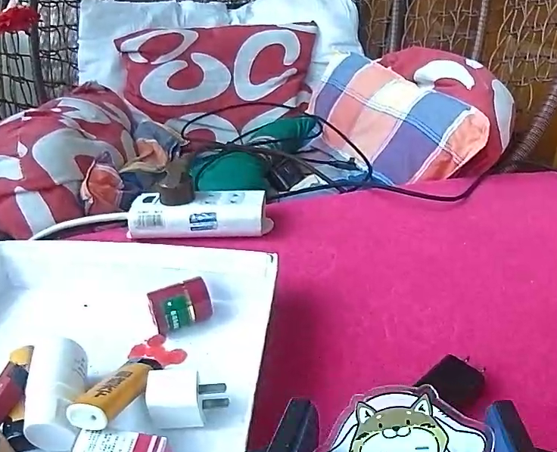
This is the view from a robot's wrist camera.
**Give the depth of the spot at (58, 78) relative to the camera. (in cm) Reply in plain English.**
It's 79.0cm away.

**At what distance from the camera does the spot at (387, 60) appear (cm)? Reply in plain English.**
Around 69.0cm.

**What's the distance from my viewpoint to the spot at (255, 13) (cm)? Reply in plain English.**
That's 94.8cm.

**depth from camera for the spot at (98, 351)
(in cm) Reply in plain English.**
30.0cm or so.

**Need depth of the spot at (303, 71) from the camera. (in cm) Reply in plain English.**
It's about 87.4cm away.

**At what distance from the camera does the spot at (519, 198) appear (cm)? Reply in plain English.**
48.8cm.

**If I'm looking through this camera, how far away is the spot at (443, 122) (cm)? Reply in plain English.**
Roughly 53.1cm.

